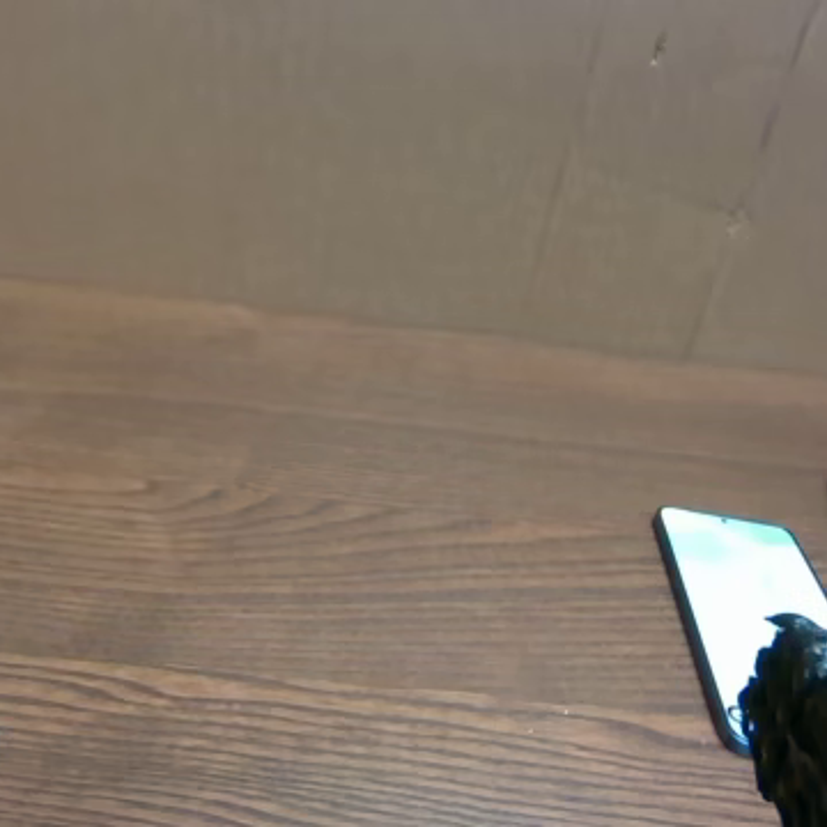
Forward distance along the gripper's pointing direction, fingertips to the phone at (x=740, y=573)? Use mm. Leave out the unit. 236
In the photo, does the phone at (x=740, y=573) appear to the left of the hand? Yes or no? no
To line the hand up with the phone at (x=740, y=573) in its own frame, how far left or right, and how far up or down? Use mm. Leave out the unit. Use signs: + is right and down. 202, 168
